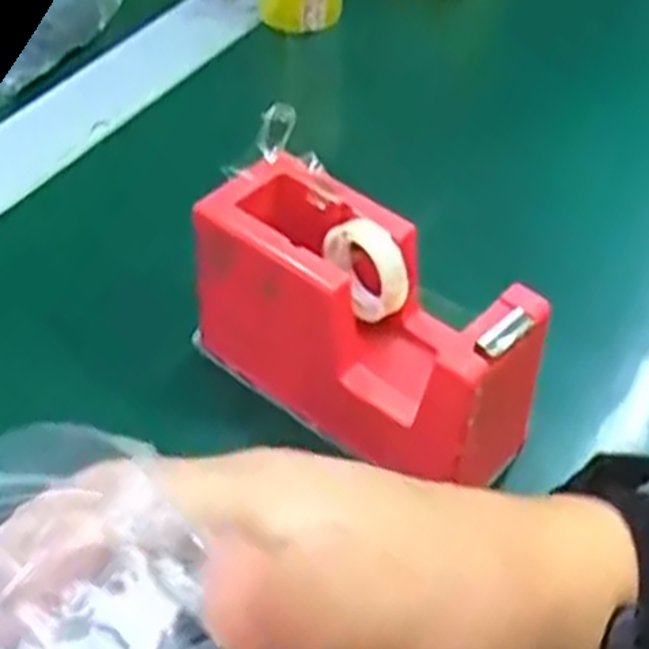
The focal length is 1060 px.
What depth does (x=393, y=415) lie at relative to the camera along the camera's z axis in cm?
37.2

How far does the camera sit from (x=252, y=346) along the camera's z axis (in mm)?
402

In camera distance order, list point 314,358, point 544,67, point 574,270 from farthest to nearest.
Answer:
point 574,270 > point 544,67 > point 314,358

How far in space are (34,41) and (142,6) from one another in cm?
7.1

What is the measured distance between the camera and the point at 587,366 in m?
1.97

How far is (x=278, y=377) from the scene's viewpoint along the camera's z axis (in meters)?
0.40

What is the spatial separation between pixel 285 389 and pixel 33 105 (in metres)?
0.29

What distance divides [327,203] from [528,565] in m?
0.19

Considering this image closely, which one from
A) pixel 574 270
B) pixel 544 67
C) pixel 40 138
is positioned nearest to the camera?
pixel 40 138

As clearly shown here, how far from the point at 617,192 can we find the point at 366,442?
1392 mm

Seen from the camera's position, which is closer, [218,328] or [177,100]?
[218,328]

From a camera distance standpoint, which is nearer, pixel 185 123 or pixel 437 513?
pixel 437 513

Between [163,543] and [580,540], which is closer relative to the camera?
[163,543]

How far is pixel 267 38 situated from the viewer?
62.6 centimetres

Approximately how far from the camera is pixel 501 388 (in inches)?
13.56

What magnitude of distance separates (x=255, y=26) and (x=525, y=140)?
3.578ft

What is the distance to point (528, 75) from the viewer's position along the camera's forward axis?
5.144ft

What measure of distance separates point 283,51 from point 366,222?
0.944 ft

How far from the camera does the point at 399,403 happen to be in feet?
1.22

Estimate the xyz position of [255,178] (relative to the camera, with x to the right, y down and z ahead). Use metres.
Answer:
(-0.026, -0.054, 0.393)

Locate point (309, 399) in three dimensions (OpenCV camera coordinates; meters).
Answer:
(-0.006, 0.028, 0.396)

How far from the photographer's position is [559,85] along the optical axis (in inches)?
62.35

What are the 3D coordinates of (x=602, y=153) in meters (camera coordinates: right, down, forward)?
(0.434, -0.268, 1.649)
